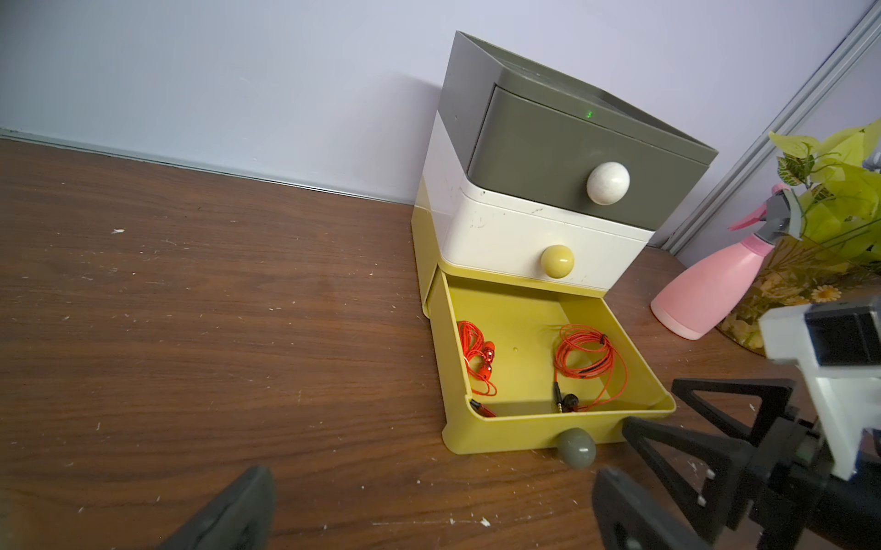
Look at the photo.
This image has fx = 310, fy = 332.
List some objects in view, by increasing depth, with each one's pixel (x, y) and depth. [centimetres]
- three-tier drawer organizer: [540, 186], 24.7 cm
- red wired earphones: [473, 344], 31.1 cm
- red wired earphones: [586, 338], 35.5 cm
- pink spray bottle: [692, 304], 45.3 cm

